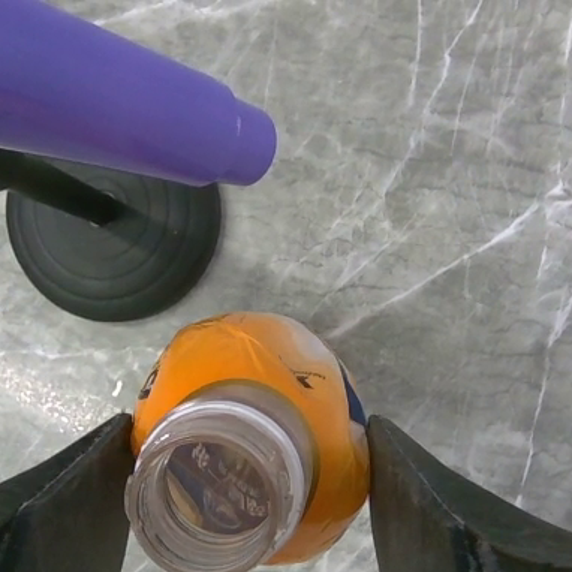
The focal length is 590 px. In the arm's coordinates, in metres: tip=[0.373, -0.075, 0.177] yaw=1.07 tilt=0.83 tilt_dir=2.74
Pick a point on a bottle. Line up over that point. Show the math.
Bottle: pixel (252, 475)
Spot straight below the gripper: (250, 429)
Error right in the image ~ 0.005 m
Error up in the image ~ -0.004 m
Image right, in the arm's axes = (cos(yaw), sin(yaw)) = (cos(1.07), sin(1.07)) = (0.480, 0.877)
Image up, in the arm's axes = (-sin(yaw), cos(yaw)) = (-0.877, 0.480)
Move = error right * image right + error up * image up = 0.005 * (0.480, 0.877) + (-0.004) * (-0.877, 0.480) = (0.006, 0.002) m
Goal = tip + move = (0.373, -0.075) + (0.006, 0.002) = (0.379, -0.073) m
Length of the move = sqrt(0.006**2 + 0.002**2) = 0.006 m
Lined up to begin with (within 0.02 m)? 0.006 < 0.02, so yes
